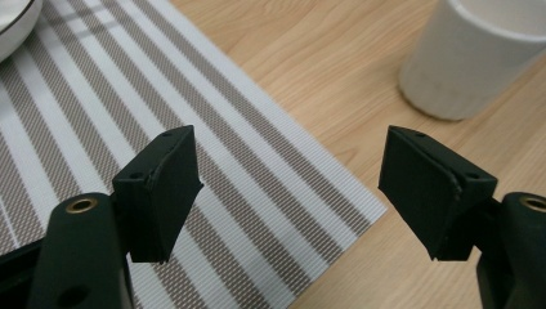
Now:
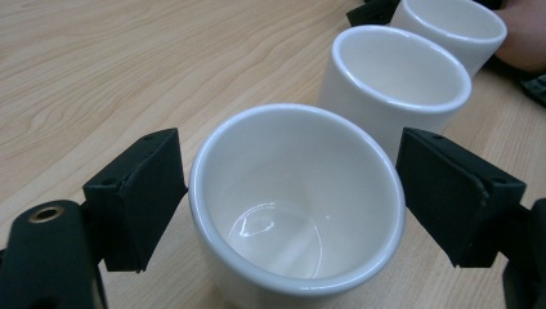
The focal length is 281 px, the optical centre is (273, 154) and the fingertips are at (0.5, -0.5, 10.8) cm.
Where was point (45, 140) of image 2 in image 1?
[276, 19]
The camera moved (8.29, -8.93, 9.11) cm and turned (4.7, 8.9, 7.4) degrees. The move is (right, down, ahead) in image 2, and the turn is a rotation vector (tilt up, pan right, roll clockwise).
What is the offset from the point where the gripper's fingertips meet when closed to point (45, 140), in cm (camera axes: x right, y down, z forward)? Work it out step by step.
Match in image 1: (276, 19)
Lens distortion: small
Without the rotation = (276, 19) rotated by (-4.7, -8.9, -7.4) degrees = (217, 48)
Parallax in x = 217 - 45 = 172 px
Pixels from centre = 217 - 273 = -56 px
Depth = (focal length * move right - pixels from centre * move ahead) / parallax = (281 * 8.29 - (-56) * 9.11) / 172 = (2329.49 - (-510.16)) / 172 = 2839.65 / 172 = 16.5 cm
Right of the camera = (x - centre x) * depth / focal length = (45 - 273) * 16.5 / 281 = -13.4 cm
Down from the camera = (y - centre y) * depth / focal length = (140 - 154) * 16.5 / 281 = -0.8 cm
Offset = (right, down, depth) - fingertips = (-13.4, -0.8, 16.5) - (0.5, -0.5, 10.8) = (-13.9, -0.3, 5.7) cm
If I closed now, would that point be between the fingertips? no
